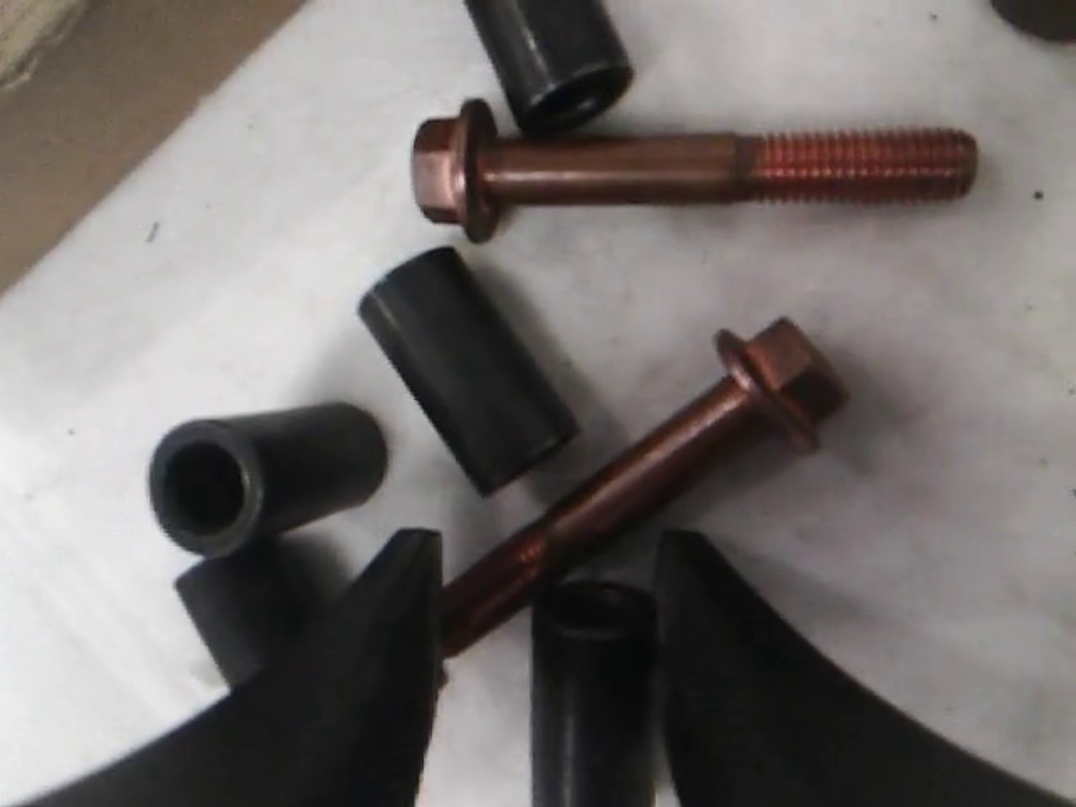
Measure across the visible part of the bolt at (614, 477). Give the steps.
Actual size ≈ 5.6 cm
Edge pixels: (484, 555), (822, 354)
Apparent size = √((822 − 484)² + (555 − 354)²) = 393 px
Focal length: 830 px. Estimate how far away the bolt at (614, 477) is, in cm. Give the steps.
Distance from the camera = focal length × actual size / apparent size = 830 × 5.6 / 393 = 11.8 cm
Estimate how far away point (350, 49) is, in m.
0.13
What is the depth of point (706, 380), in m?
0.12
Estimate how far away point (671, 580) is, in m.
0.11
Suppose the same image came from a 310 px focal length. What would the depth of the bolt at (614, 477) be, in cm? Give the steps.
Distance from the camera = focal length × actual size / apparent size = 310 × 5.6 / 393 = 4.4 cm
